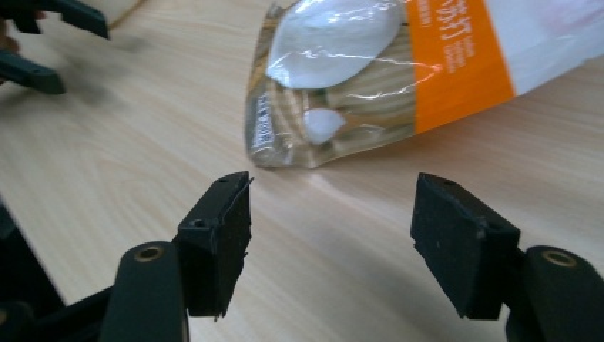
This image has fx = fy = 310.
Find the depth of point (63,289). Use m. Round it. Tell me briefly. From the viewpoint of this photo, point (63,289) is 0.19 metres away.
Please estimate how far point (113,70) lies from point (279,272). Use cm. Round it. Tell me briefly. The Euclidean distance from point (113,70) to point (279,272) measures 28 centimetres.
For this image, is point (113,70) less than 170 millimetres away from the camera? nope
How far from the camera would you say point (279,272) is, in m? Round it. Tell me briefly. Point (279,272) lies at roughly 0.15 metres from the camera.
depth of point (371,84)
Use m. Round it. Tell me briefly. The distance between the lens and point (371,84) is 0.16 metres.
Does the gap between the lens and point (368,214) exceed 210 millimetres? nope
